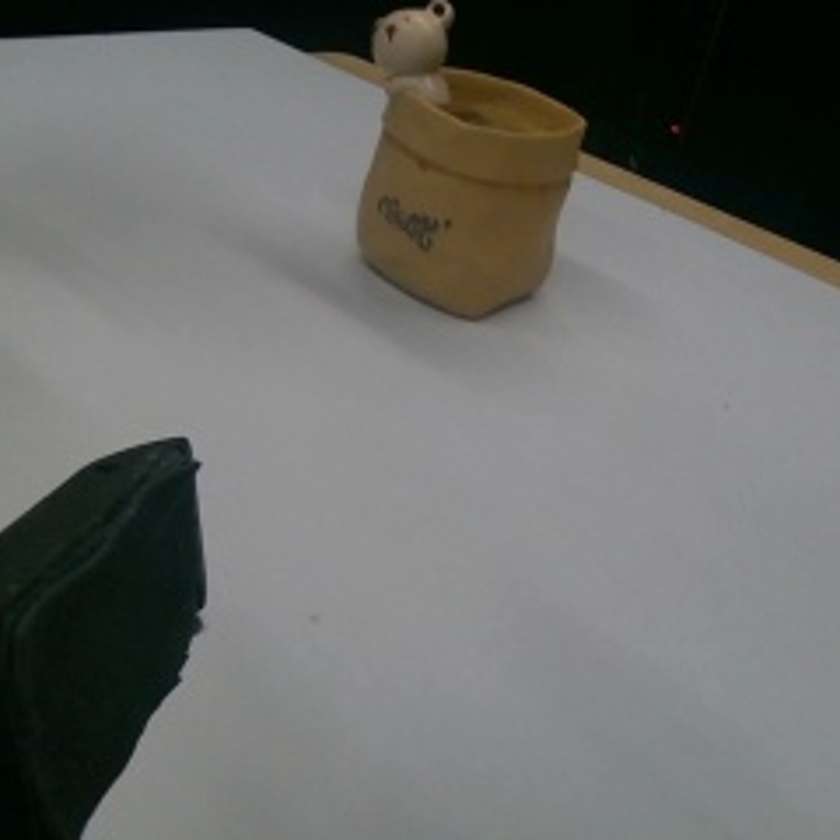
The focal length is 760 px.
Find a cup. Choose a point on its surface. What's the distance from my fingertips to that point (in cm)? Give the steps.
Where the fingertips would meet: at (527, 464), depth ≈ 11.2 cm
Cup: at (467, 190), depth ≈ 28.0 cm
Forward = object depth - fingertip depth = 28.0 - 11.2 = 16.8 cm
Right of the fingertips ≈ -0.9 cm
Down from the fingertips ≈ -9.1 cm
Total distance = √(forward² + right² + down²) = √(16.8² + (-0.9)² + (-9.1)²) = 19.1 cm
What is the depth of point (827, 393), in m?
0.31
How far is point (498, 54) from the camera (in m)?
1.63
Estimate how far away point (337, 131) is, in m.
0.47
